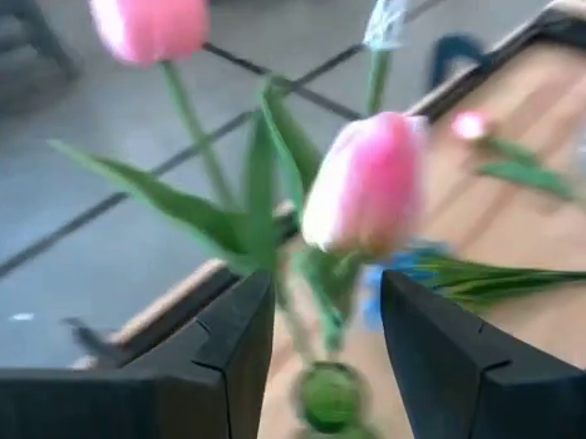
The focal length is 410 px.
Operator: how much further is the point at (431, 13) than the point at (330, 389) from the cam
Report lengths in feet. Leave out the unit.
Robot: 8
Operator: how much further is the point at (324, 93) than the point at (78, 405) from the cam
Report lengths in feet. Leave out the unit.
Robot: 7
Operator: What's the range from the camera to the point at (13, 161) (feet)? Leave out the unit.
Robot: 8
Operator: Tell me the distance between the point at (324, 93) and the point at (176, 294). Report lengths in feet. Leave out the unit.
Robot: 7
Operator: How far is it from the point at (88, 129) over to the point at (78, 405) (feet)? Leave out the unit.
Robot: 9
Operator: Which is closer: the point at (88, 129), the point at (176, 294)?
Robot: point at (176, 294)
